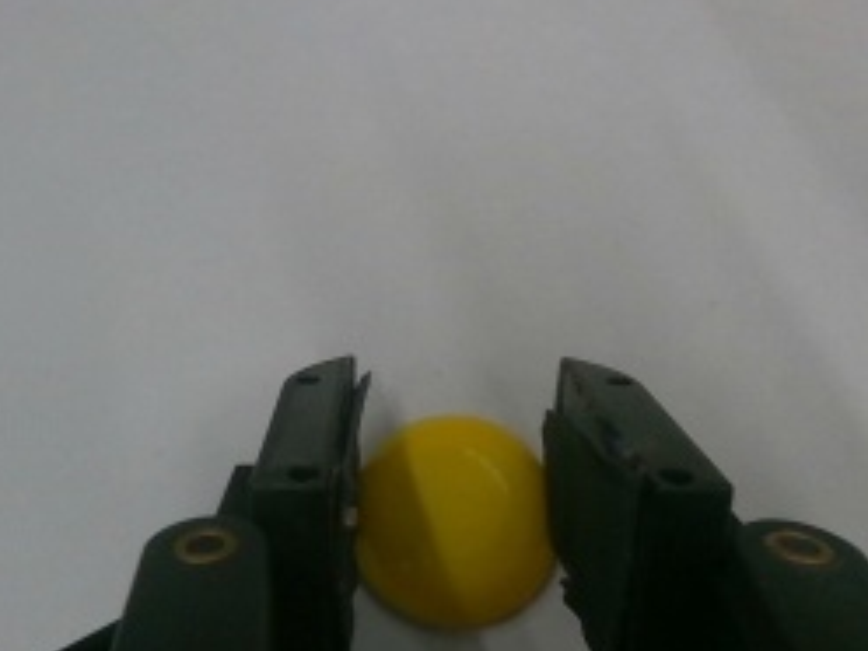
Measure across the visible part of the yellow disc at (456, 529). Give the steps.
Actual size ≈ 2.5 cm
Opposite edges: (456, 418), (456, 628)
Size in pixels = 628 - 418 = 210 px
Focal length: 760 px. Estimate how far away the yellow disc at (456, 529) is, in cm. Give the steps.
Distance = focal length * actual size / size in pixels = 760 * 2.5 / 210 = 9.0 cm
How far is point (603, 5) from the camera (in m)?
0.151
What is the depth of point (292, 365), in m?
0.118
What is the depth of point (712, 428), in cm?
11.5
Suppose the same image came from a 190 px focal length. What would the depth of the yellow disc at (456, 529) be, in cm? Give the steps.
Distance = focal length * actual size / size in pixels = 190 * 2.5 / 210 = 2.3 cm
